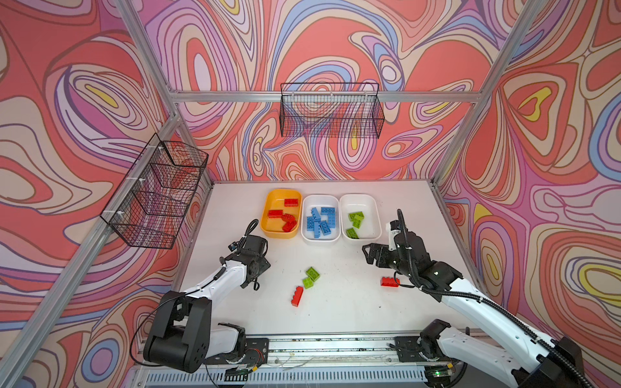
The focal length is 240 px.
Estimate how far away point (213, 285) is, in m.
0.507
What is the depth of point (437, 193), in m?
1.267
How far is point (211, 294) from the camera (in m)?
0.479
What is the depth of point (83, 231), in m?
0.596
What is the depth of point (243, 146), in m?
1.129
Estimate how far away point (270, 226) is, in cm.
107.0
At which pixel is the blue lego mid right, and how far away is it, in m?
(324, 210), 1.088 m
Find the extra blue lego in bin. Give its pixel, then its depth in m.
(332, 217), 1.078 m
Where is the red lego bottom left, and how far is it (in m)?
(297, 294), 0.842 m
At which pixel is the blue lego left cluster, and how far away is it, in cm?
(310, 221), 105.0 cm
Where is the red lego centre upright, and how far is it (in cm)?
(287, 202), 111.9 cm
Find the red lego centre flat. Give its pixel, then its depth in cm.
(290, 222), 103.5 cm
